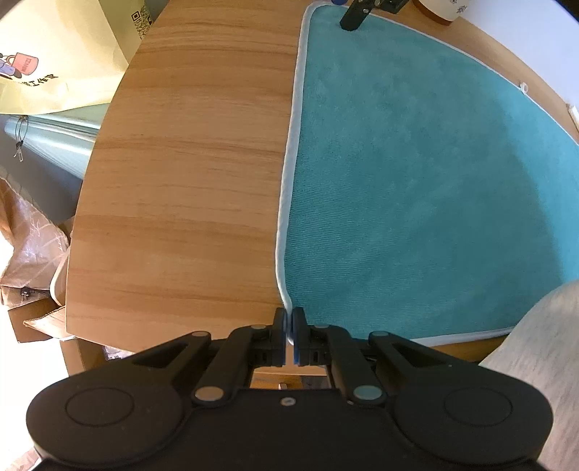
the spot at pixel <127, 345> depth estimate:
13.2 cm
the spot at pixel <403, 237> depth estimate:
16.6 cm
the spot at pixel <358, 96> depth estimate:
17.7 cm
the spot at pixel <278, 190> depth estimate:
15.8 cm
the spot at pixel <291, 166> depth estimate:
16.1 cm
the spot at pixel <282, 165> depth estimate:
16.0 cm
range to the spot at pixel <411, 80>:
18.9 cm
